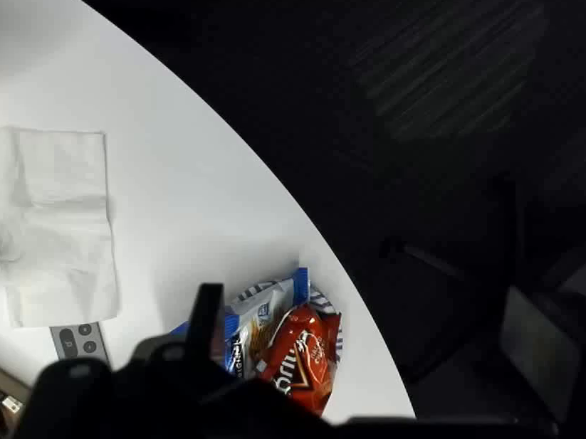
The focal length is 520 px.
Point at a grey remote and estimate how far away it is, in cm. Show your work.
Position in the image: (77, 339)
Endpoints: (55, 346), (102, 341)
Span in pixels = sqrt((102 - 55)^2 + (346 - 341)^2) = 47 px
Actual span ≈ 4.8 cm
Depth = focal length * actual span / span in pixels = 520 * 4.8 / 47 = 53.1 cm
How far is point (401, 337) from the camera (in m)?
1.564
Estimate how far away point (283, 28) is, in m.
1.374
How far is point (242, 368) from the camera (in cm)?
52.4
